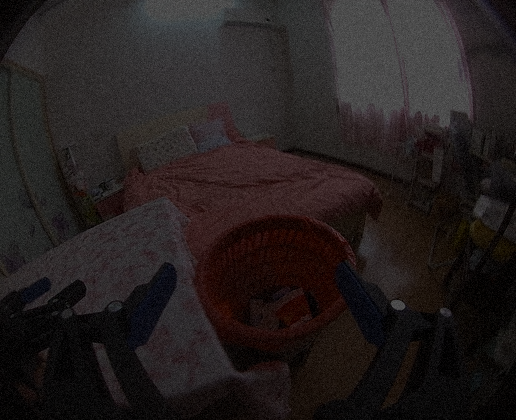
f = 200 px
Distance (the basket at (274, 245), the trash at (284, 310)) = 17.7 centimetres
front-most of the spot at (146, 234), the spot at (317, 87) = the spot at (146, 234)
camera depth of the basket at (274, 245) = 46.6 centimetres
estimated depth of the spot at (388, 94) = 152.6 centimetres
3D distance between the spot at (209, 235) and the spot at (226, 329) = 59.5 centimetres
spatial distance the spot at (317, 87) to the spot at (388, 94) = 112.8 centimetres
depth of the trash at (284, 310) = 46.7 centimetres
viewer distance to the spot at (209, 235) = 80.4 centimetres
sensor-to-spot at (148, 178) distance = 170.1 centimetres
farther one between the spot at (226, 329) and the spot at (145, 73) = the spot at (145, 73)
